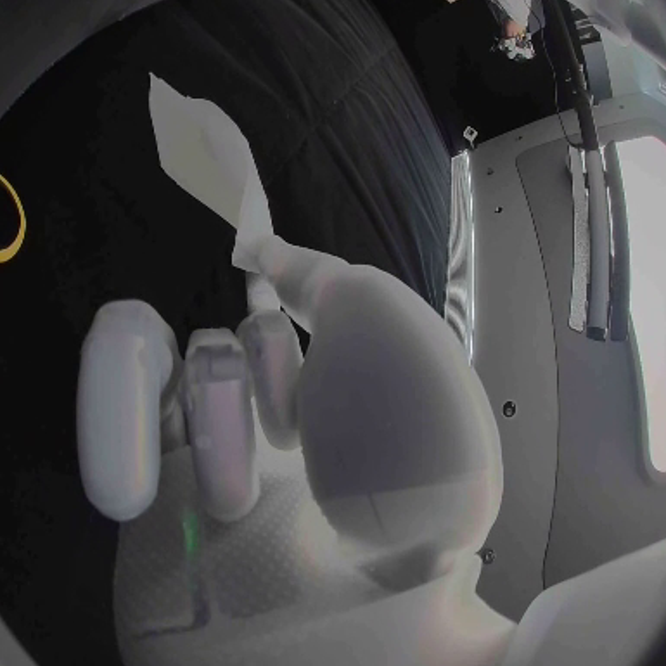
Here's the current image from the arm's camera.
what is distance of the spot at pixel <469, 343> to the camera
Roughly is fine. Roughly 1397mm
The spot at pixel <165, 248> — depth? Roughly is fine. Roughly 429mm
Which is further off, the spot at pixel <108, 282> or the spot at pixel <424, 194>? The spot at pixel <424, 194>
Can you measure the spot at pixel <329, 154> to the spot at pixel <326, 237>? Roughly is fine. Roughly 306mm
